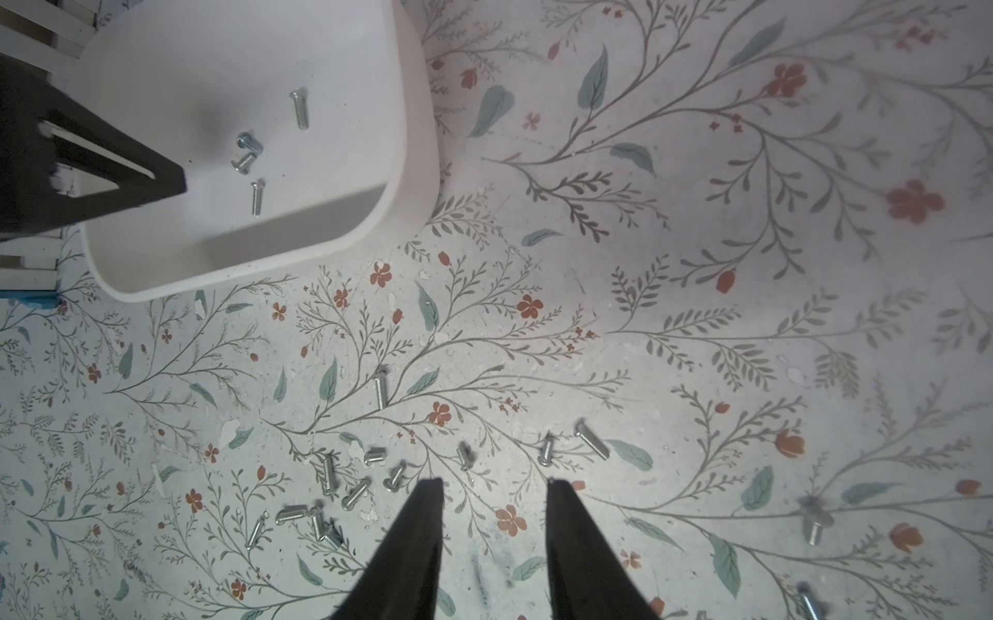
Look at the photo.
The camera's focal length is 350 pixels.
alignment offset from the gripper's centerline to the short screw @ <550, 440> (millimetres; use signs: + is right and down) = 32, 69
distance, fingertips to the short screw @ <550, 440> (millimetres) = 115
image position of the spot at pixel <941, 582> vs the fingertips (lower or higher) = lower
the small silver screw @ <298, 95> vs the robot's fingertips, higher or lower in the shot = higher
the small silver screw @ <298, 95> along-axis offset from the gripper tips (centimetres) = 22
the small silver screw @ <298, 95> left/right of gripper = left
